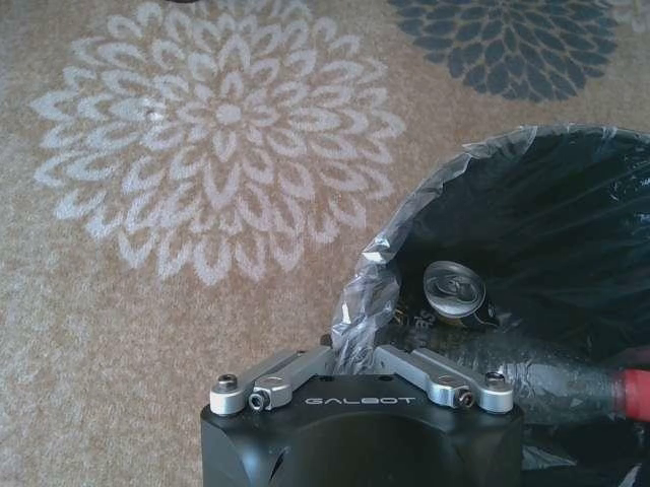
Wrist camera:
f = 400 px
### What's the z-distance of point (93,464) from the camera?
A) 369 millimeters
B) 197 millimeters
A

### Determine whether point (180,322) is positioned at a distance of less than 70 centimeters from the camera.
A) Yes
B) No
A

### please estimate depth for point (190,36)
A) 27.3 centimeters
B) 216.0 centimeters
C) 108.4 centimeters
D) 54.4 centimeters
D

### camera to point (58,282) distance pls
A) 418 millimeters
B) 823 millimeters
A

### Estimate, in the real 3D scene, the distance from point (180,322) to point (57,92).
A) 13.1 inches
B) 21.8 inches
A

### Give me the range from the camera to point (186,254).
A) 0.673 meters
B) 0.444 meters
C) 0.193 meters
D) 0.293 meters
B

